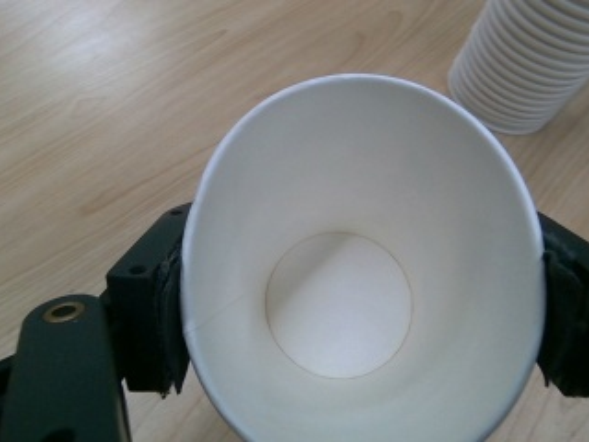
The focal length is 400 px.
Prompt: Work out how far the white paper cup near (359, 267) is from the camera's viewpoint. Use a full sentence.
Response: The range from the camera to the white paper cup near (359, 267) is 5.5 inches.

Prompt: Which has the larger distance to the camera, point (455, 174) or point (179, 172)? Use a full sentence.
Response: Of the pair point (455, 174) and point (179, 172), the one farther out is point (179, 172).

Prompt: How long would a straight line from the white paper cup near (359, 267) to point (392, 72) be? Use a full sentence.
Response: A straight line from the white paper cup near (359, 267) to point (392, 72) would be 6.9 inches long.

